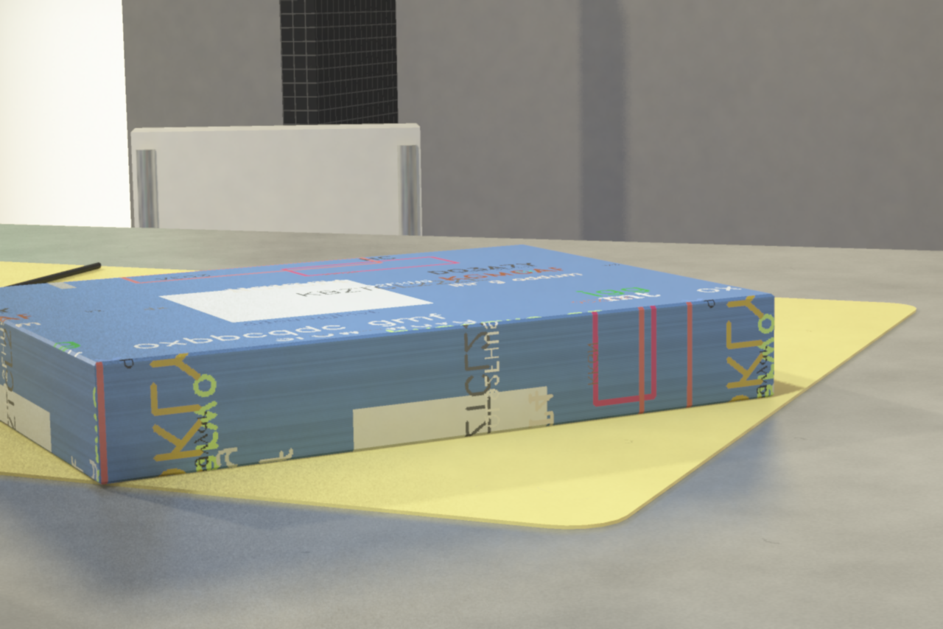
- checking depth order, the spot at (12, 623) or the box at pixel (363, 356) nearer the camera?
= spot at (12, 623)
- the spot at (39, 442) or the spot at (522, 0) nearer to camera
= spot at (39, 442)
- Let me know the depth of the spot at (622, 319). Use m. Number only.
= 0.589
- nearer the camera? the spot at (586, 165) or the spot at (123, 376)
= spot at (123, 376)
- In this picture, how far from the camera is the spot at (547, 329), in m? Number only.
= 0.577
- How far is the box at pixel (363, 356) to the spot at (123, 376), in m? Number only.
= 0.068
